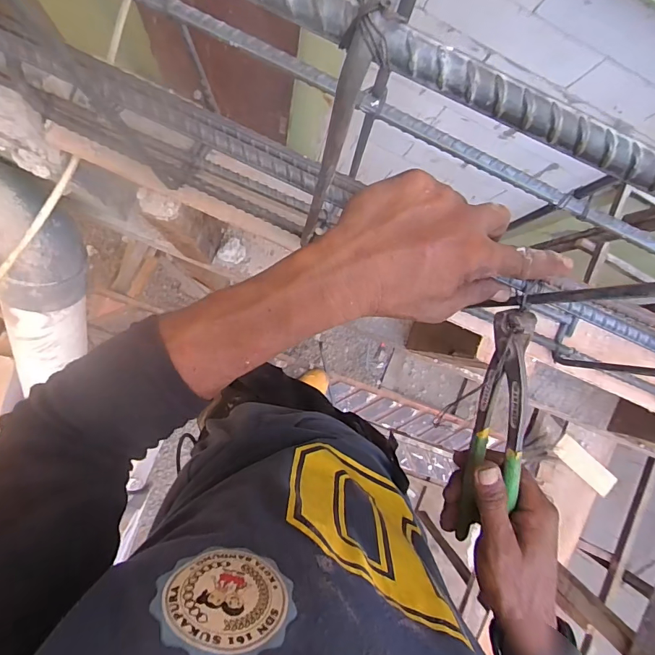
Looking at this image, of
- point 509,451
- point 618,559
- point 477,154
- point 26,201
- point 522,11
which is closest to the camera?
point 477,154

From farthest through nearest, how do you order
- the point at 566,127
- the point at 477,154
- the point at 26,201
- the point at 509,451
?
the point at 26,201 → the point at 509,451 → the point at 477,154 → the point at 566,127

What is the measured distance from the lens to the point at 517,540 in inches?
12.33

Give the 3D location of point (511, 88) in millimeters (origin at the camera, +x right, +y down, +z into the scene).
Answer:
(57, -74, 132)

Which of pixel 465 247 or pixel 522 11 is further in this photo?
pixel 522 11

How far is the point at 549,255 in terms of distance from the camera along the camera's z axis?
28.9 centimetres

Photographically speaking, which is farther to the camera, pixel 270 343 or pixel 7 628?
pixel 270 343

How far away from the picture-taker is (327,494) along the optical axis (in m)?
0.382

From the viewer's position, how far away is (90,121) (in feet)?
1.317

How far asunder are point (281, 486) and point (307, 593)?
0.404 feet

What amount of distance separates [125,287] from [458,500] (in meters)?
1.248

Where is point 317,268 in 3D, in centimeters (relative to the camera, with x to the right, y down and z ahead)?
(-0.6, -3.7, 26.4)

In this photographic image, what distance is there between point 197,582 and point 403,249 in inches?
8.45

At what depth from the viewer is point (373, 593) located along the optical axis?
0.267 meters

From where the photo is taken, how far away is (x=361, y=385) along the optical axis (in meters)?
1.442

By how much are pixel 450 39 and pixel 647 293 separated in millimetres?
1668

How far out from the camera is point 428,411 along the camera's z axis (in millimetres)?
1496

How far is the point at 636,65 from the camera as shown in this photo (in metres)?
1.326

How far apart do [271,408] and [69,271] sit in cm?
34.5

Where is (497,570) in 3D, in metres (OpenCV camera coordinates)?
(0.124, 0.177, 0.311)

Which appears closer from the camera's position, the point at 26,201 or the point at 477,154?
the point at 477,154

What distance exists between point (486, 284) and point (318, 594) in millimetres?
223

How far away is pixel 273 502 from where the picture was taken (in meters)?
0.322
